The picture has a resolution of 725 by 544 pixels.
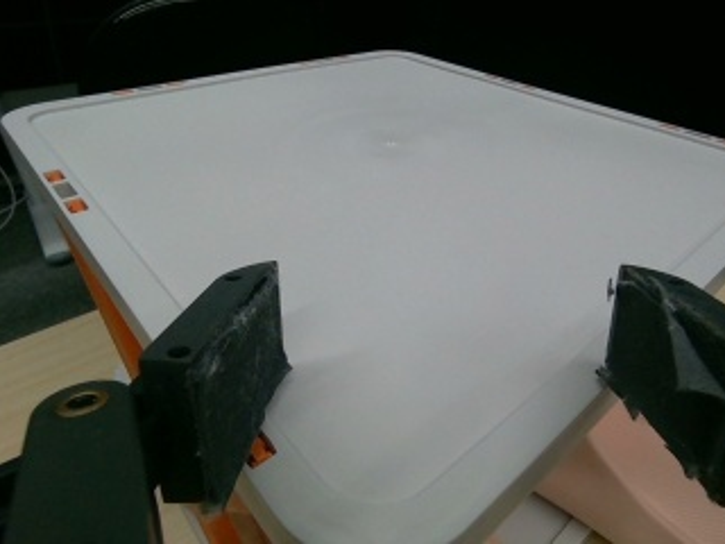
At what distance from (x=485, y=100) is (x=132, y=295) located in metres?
0.22

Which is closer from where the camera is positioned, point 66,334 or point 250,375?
point 250,375

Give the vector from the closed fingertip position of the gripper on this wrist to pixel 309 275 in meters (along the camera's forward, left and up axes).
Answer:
(0.021, 0.034, 0.007)

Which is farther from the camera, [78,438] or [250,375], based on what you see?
[250,375]

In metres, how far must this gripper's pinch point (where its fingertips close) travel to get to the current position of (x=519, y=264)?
0.04

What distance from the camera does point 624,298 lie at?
88 mm

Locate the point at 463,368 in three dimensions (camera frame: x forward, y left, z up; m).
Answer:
(0.095, -0.020, -0.019)

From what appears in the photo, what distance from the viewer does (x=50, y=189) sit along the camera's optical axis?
0.17 metres

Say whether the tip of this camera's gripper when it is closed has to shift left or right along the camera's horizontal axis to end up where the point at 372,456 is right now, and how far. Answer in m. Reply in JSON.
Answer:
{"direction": "left", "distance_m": 0.018}

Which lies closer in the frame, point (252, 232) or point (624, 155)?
point (252, 232)

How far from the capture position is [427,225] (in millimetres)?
164

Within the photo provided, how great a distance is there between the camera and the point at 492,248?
0.15m

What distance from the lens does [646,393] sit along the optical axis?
80 millimetres

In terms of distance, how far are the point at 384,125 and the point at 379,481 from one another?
0.19 metres

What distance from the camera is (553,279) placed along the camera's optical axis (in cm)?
13.1

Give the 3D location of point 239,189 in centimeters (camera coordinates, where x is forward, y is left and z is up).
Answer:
(18.3, 4.4, 3.0)

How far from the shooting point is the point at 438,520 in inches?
2.69

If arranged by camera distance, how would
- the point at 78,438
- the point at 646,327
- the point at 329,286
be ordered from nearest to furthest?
1. the point at 78,438
2. the point at 646,327
3. the point at 329,286

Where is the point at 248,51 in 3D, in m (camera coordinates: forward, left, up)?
(0.885, 0.200, 0.390)

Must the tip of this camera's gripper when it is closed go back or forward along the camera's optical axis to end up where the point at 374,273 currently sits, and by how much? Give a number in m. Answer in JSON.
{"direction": "forward", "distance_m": 0.023}

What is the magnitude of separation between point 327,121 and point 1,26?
72.53 inches

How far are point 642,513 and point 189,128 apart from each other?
0.925 ft

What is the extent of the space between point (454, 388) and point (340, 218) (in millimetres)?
89

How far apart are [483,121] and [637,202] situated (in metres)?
0.09

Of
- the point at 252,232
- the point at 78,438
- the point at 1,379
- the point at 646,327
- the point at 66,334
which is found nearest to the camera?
the point at 78,438

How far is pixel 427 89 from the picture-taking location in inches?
11.00

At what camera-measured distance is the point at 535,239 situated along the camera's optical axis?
6.18 inches
